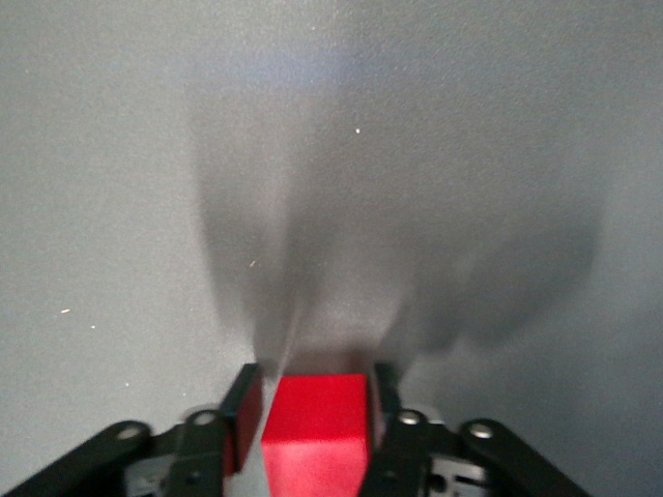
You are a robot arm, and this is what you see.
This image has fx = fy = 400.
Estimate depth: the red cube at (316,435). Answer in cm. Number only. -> 12.9
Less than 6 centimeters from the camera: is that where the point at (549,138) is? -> No
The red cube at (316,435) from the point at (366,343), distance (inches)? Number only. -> 1.6
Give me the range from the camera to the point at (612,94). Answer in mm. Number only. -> 125
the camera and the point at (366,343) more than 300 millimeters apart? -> No
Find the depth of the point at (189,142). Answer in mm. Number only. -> 137
